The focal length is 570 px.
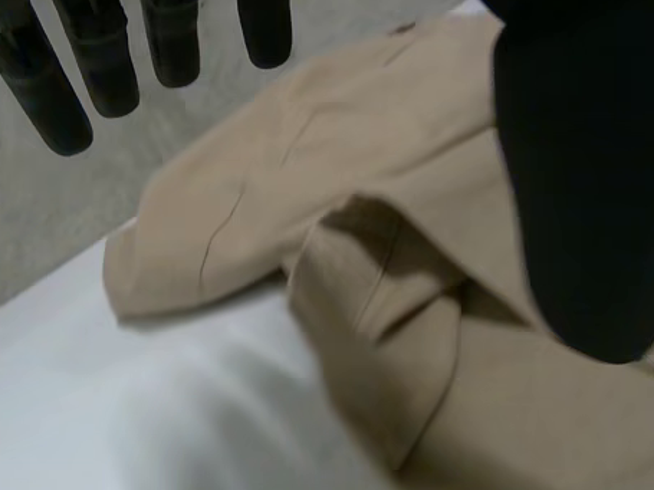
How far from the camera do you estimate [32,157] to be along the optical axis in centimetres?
59.6

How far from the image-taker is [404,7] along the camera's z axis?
842mm

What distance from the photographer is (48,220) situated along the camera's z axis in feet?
2.010

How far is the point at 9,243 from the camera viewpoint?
0.594 meters

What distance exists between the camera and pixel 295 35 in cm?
75.0

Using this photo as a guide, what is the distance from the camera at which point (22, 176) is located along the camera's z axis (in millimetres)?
593

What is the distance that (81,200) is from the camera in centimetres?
63.0

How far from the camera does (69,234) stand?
2.058ft

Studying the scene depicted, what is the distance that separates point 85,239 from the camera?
0.638 meters
